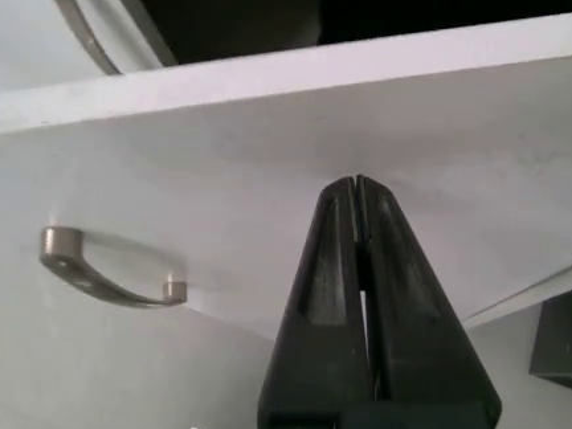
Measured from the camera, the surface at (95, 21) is 0.24 meters away.
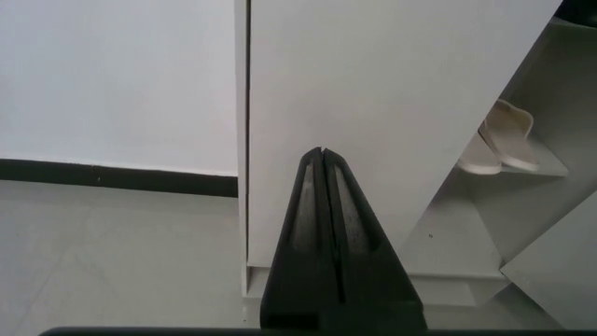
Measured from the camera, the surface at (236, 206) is 0.86 meters away.
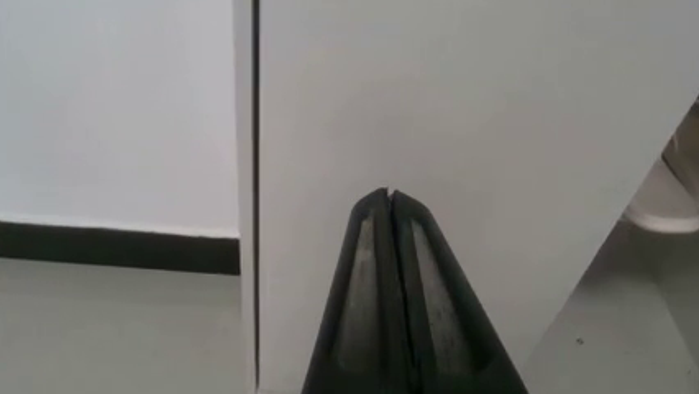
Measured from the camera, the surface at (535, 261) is 0.43 meters away.
